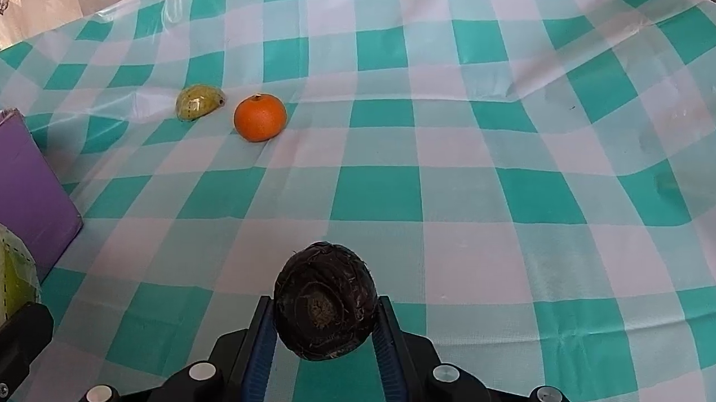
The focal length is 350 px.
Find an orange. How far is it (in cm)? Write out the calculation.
Location: (260, 116)
Edges: (235, 130), (283, 106)
Size in pixels = √((283 - 235)² + (130 - 106)²) = 54 px
Physical size ≈ 4.6 cm
Distance from the camera = focal length × physical size / size in pixels = 350 × 4.6 / 54 = 29.8 cm
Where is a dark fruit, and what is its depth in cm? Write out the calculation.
Location: (326, 299)
Edges: (298, 252), (348, 352)
Size in pixels = √((348 - 298)² + (352 - 252)²) = 112 px
Physical size ≈ 3.7 cm
Distance from the camera = focal length × physical size / size in pixels = 350 × 3.7 / 112 = 11.6 cm
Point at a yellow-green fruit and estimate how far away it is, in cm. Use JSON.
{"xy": [198, 101], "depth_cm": 35.0}
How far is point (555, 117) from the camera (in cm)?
25.8
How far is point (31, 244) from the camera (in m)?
0.195
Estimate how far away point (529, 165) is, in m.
0.226
